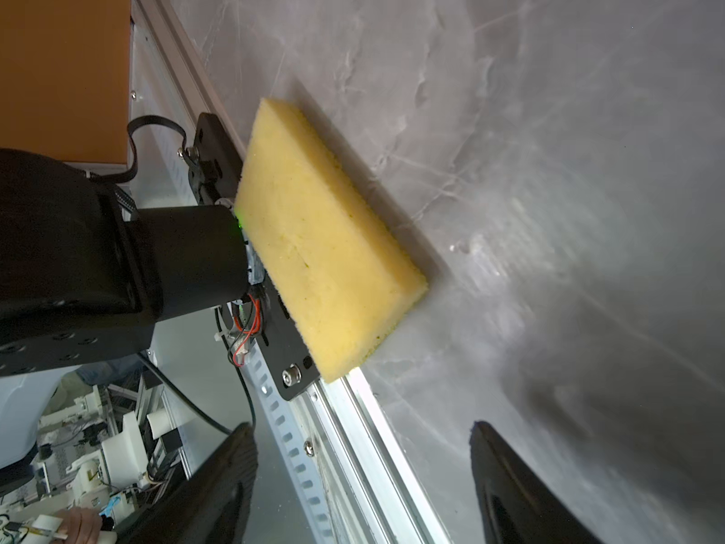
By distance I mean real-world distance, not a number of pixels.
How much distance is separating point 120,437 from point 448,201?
0.94 m

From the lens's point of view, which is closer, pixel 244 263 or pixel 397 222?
pixel 397 222

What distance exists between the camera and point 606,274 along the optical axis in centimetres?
8.2

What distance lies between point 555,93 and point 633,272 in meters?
0.05

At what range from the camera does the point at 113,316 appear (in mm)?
135

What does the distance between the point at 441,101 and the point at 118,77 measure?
45.4 cm

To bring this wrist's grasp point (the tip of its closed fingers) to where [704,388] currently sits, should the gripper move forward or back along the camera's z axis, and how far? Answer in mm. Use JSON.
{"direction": "back", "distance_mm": 22}

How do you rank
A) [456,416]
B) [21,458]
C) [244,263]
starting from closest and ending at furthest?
1. [456,416]
2. [244,263]
3. [21,458]

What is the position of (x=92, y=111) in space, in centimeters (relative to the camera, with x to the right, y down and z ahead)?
(-34.0, -19.0, 38.0)

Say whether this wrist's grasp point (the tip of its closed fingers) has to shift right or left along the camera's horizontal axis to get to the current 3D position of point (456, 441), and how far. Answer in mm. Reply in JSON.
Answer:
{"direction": "right", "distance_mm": 40}

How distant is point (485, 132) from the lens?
9.7 centimetres

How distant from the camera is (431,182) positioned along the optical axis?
113mm

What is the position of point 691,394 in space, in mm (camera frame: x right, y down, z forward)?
(80, 28, 75)

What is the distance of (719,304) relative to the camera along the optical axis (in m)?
0.07

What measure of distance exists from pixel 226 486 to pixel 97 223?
0.13 meters

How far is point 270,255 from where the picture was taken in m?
0.16

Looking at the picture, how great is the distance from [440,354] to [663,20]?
0.354 ft

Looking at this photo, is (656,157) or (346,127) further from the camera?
(346,127)

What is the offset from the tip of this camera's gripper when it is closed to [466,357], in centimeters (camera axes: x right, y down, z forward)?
(4.0, -1.7, 2.1)

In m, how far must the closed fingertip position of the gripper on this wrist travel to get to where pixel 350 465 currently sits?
0.11

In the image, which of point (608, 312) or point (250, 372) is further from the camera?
point (250, 372)

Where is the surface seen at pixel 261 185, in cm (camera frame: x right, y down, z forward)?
(-5.2, -4.2, 15.7)

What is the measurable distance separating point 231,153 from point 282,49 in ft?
0.26

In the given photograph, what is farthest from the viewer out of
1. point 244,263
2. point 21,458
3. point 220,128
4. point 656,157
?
point 21,458

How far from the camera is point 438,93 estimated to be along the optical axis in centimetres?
10.5

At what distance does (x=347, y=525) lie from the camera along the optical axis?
197mm

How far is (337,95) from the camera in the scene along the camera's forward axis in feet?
0.45
